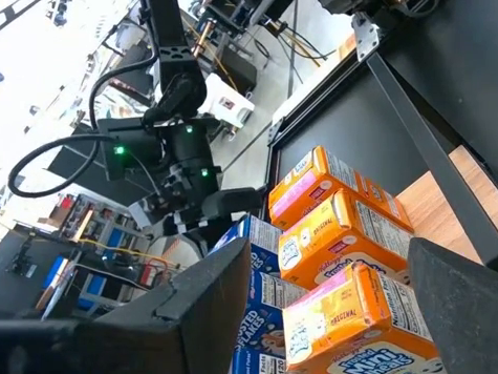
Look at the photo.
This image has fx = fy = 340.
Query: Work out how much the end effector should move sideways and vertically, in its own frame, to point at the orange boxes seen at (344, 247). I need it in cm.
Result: 2.0 centimeters right, then 6.0 centimeters down
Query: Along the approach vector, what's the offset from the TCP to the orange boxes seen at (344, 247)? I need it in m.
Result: about 0.111 meters
